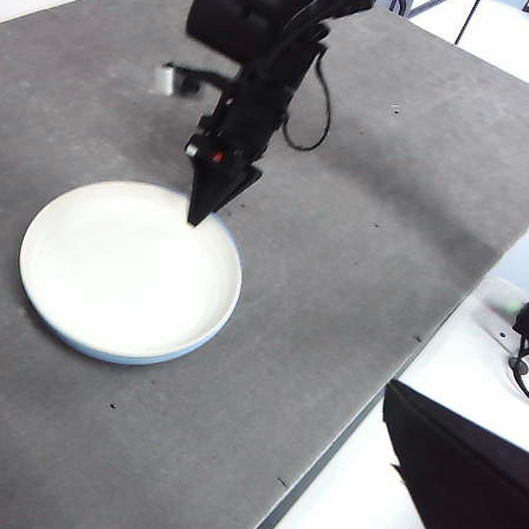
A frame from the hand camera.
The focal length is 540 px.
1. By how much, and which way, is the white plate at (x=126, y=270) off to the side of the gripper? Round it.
6 cm to the left
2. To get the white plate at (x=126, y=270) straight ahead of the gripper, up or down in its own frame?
down
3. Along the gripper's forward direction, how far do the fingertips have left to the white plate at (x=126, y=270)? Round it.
40 cm
